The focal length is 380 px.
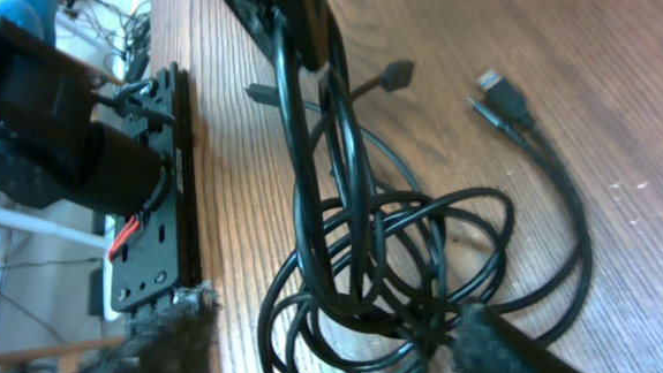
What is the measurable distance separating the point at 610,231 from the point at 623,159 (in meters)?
0.04

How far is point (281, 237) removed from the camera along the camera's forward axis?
273 millimetres

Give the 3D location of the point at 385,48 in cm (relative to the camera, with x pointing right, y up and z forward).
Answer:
(4.3, 11.0, 29.5)

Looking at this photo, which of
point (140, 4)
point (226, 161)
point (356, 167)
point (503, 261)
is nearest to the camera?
point (356, 167)

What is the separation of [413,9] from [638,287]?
0.24 metres

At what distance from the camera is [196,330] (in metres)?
0.08

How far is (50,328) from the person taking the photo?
1.66m

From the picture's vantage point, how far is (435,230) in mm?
208

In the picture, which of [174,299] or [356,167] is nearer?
[356,167]

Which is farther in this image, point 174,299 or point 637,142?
point 174,299

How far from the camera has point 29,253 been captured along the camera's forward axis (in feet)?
6.45

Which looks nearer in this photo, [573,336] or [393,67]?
[573,336]

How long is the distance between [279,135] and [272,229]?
0.08 meters

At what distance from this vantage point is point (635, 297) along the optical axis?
6.67 inches

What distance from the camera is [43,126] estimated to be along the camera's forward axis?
0.21 meters

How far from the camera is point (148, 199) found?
0.30 meters

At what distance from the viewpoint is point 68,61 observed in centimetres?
23.6

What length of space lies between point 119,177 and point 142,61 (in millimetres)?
2407

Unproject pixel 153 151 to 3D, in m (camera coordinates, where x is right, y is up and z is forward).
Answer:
(-0.145, 0.029, 0.308)

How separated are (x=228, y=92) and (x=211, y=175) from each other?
89 mm

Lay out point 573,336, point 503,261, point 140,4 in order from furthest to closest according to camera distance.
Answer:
1. point 140,4
2. point 503,261
3. point 573,336

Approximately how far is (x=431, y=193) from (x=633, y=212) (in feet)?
0.33

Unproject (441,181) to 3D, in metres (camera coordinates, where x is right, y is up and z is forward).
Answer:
(0.069, 0.003, 0.233)
